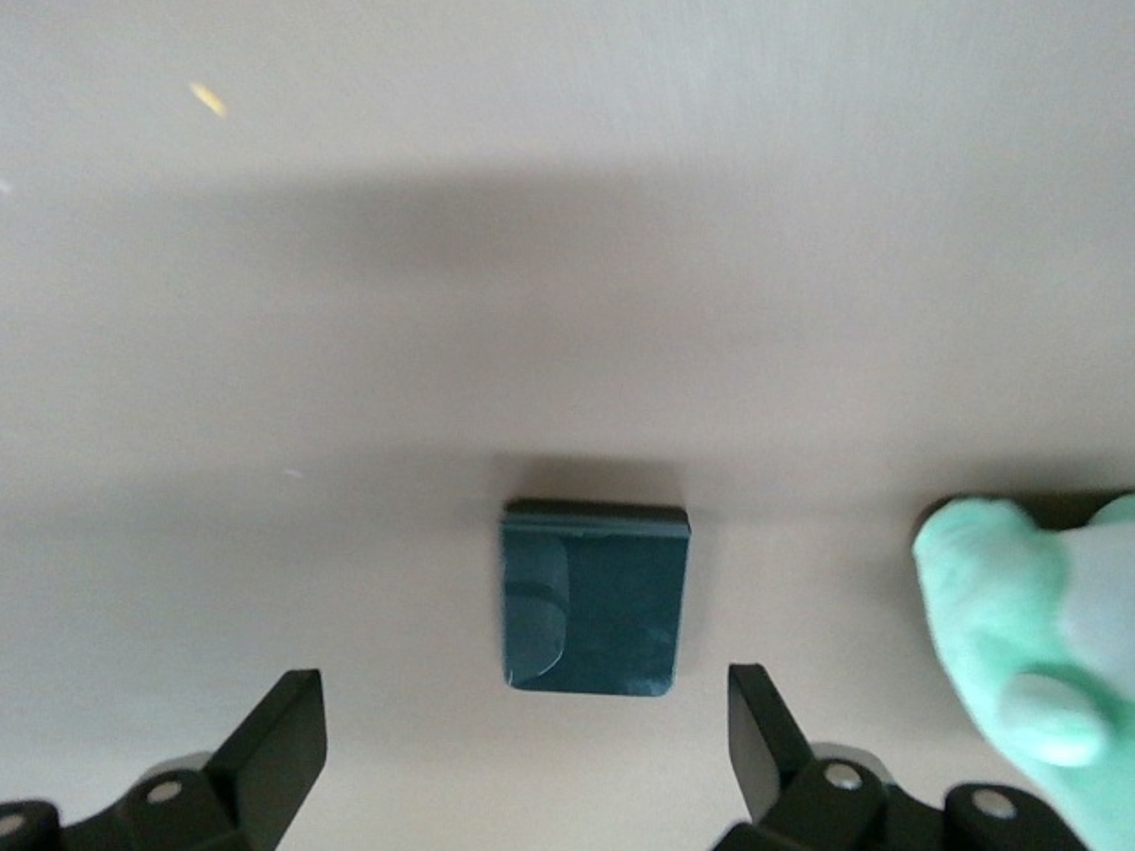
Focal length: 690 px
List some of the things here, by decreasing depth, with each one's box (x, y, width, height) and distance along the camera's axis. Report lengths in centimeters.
1. dark teal box: [500, 500, 190, 197]; 25.4 cm
2. mint green plush toy: [913, 495, 222, 356]; 19.1 cm

